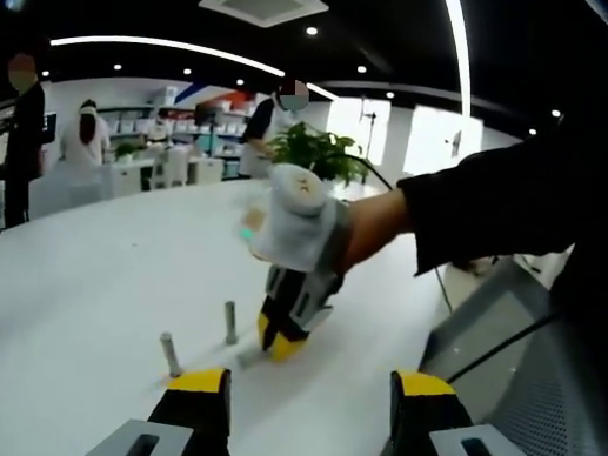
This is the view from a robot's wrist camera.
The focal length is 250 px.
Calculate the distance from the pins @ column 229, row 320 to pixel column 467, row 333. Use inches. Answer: Just about 11.8 inches.
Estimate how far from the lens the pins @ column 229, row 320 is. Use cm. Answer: I'd say 25.8 centimeters.
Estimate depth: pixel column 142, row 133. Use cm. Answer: Roughly 347.6 centimeters.
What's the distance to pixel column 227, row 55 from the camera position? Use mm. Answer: About 3116 millimeters.
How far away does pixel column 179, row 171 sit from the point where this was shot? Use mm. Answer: 2456 millimeters.
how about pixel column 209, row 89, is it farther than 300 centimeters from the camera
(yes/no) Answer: Yes.
